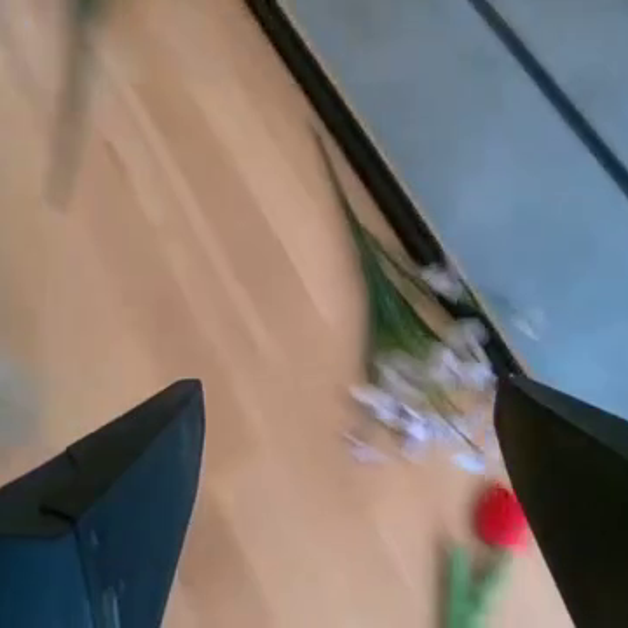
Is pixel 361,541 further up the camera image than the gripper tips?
no
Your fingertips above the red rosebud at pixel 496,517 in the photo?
yes
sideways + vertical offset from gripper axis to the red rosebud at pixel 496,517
14.8 centimetres right, then 24.4 centimetres down
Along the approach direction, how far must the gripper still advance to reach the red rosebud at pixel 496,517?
25.2 centimetres
